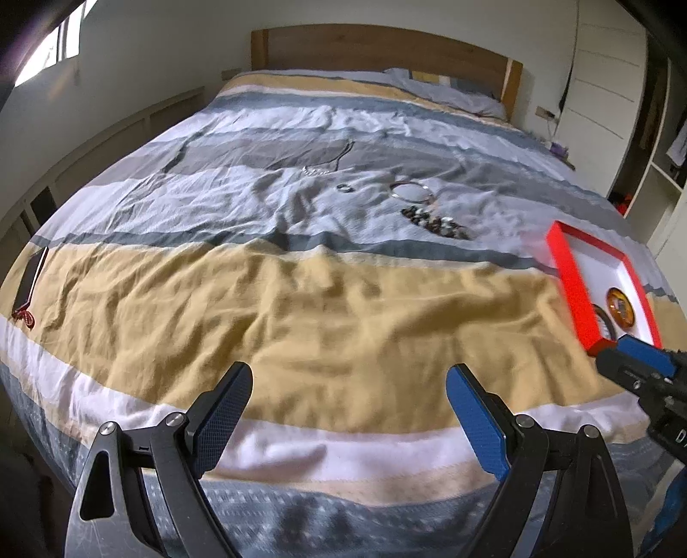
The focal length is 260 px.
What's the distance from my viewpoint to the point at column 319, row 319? approx. 20.4cm
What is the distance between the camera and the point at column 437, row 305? approx. 20.9cm
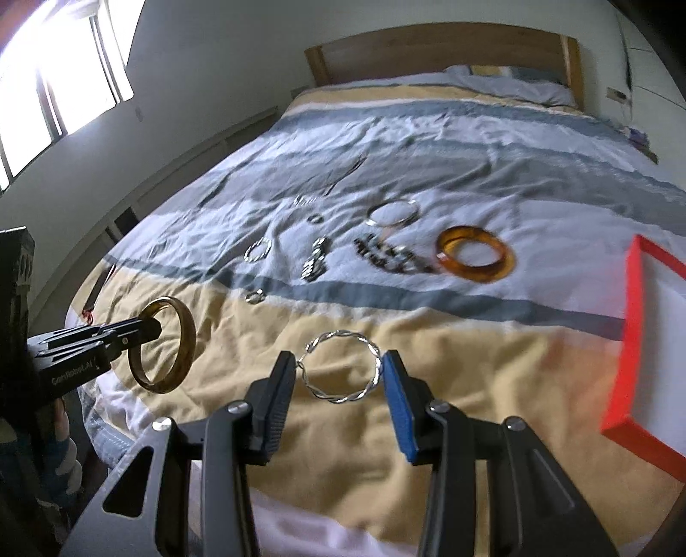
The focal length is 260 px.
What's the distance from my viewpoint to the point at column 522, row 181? approx. 29.8cm
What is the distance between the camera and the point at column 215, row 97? approx. 127.0cm
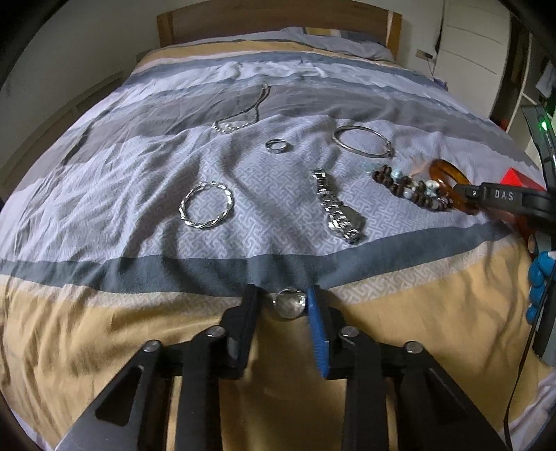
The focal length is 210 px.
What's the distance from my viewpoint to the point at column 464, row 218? approx. 14.2cm
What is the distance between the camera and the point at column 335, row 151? approx. 18.6cm
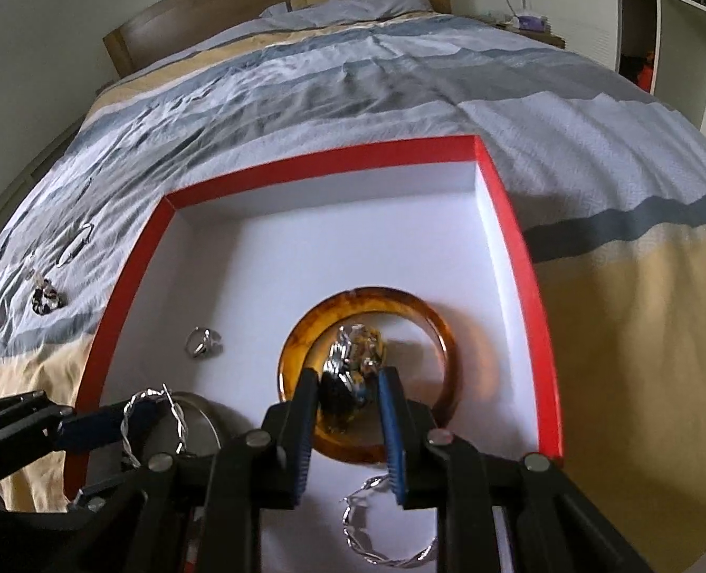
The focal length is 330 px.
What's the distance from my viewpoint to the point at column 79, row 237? approx. 28.7cm
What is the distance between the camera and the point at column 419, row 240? approx. 16.7cm
